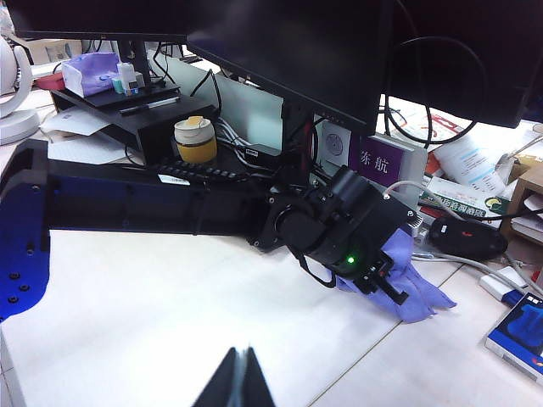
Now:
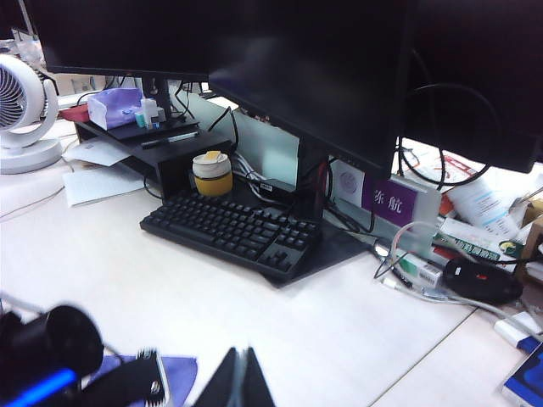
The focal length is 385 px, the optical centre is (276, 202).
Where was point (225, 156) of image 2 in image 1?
[207, 121]
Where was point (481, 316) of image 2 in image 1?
[467, 272]
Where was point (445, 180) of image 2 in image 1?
[432, 138]
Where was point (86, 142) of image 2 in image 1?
[63, 112]
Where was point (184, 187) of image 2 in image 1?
[167, 155]
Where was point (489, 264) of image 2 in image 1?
[475, 221]
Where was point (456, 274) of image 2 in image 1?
[442, 232]
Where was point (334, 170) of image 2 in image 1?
[320, 131]
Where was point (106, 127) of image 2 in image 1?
[83, 95]
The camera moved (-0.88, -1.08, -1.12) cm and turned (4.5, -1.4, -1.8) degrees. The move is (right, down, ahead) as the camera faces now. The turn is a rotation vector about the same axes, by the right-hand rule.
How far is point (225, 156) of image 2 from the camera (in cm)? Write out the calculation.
Match in image 1: (207, 121)
Lens distortion: small
Corrected for the turn = (207, 121) rotated by (-4.5, 1.4, 1.8) degrees = (220, 150)
Disparity in y = 150 − 156 = -6 px, too small to triangulate
Depth by eye ≈ 85.3 cm
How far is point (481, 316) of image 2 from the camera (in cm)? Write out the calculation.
Match in image 1: (467, 272)
Lens distortion: small
Corrected for the turn = (467, 272) rotated by (-4.5, 1.4, 1.8) degrees = (480, 311)
Disparity in y = 311 − 316 = -5 px, too small to triangulate
Depth by eye ≈ 59.7 cm
